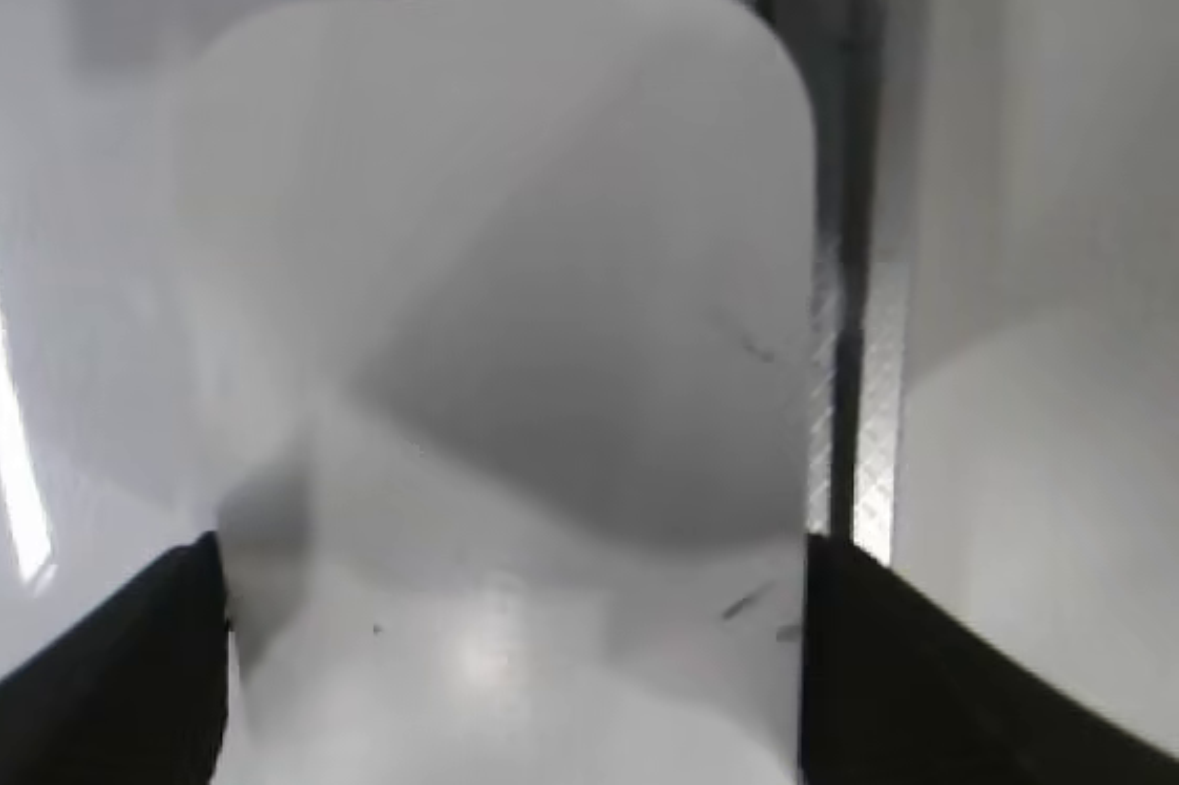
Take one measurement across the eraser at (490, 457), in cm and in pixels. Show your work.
Actual size ≈ 6.4 cm
Endpoints: (217, 457), (806, 457)
Size in the image = 806 - 217 = 589 px
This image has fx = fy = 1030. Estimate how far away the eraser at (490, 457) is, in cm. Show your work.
Depth = focal length × actual size / size in the image = 1030 × 6.4 / 589 = 11.2 cm
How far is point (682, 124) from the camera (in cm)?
10.3
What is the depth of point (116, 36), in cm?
13.4
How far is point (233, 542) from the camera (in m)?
0.116
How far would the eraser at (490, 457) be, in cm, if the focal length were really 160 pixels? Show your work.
Depth = focal length × actual size / size in the image = 160 × 6.4 / 589 = 1.7 cm
